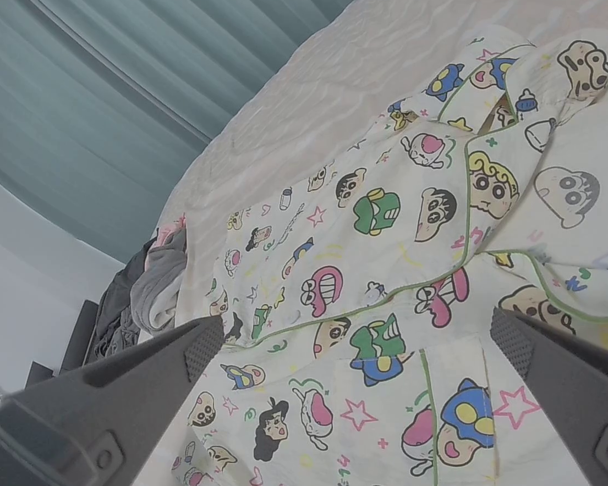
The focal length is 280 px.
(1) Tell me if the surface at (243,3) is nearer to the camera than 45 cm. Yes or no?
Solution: No
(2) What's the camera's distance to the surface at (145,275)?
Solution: Approx. 62.1 cm
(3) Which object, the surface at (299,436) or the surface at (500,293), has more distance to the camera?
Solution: The surface at (299,436)
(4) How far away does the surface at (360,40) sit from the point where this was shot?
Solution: Approx. 55.2 cm
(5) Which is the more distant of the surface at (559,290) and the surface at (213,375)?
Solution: The surface at (213,375)
